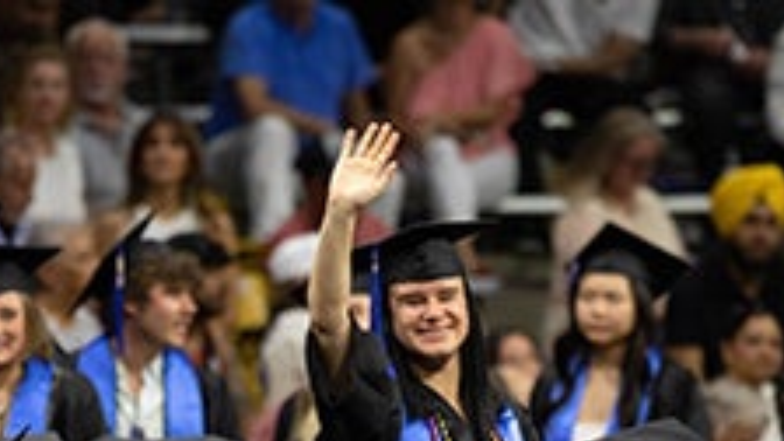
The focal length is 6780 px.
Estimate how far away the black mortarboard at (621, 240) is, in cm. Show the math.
Endpoints: (579, 250), (689, 271)
Real size ~ 31.2 cm
Size in pixels = sqrt((689 - 579)**2 + (271 - 250)**2) = 112 px
Depth = focal length * real size / size in pixels = 6780 * 31.2 / 112 = 1888.7 cm
